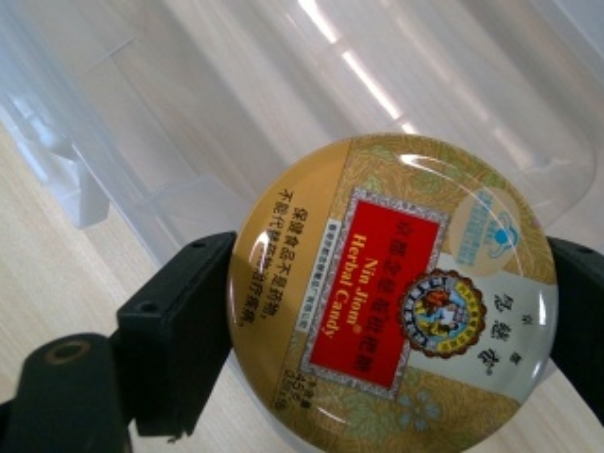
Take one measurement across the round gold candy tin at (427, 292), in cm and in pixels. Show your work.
Actual span ≈ 5.9 cm
Edges: (229, 292), (555, 292)
Span in pixels = 555 - 229 = 326 px
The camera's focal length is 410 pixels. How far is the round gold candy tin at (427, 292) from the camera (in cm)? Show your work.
Depth = focal length · actual span / span in pixels = 410 · 5.9 / 326 = 7.4 cm
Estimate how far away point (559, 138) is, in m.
0.217
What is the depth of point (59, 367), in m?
0.057
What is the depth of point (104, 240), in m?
0.209
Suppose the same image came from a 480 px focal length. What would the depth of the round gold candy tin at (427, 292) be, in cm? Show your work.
Depth = focal length · actual span / span in pixels = 480 · 5.9 / 326 = 8.7 cm
